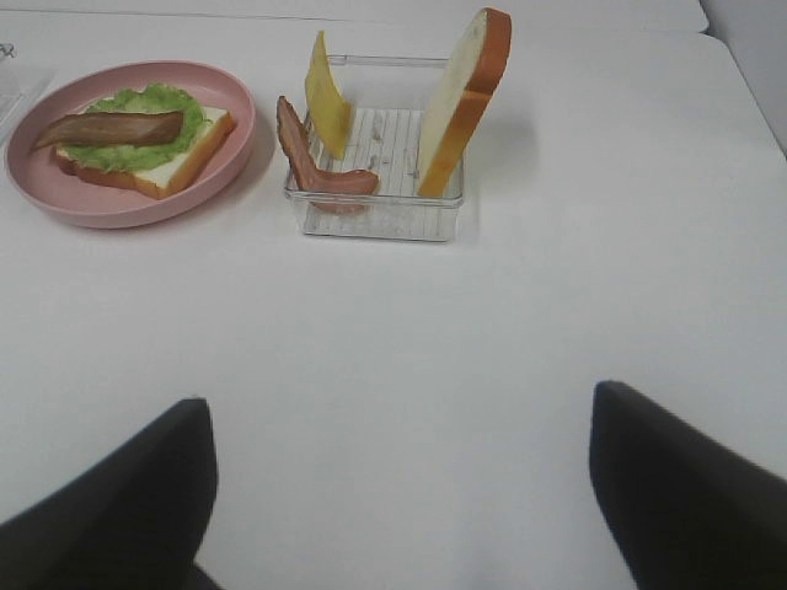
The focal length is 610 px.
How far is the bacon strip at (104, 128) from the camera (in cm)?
53.1
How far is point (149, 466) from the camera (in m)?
0.091
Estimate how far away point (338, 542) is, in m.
0.336
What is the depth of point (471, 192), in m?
0.516
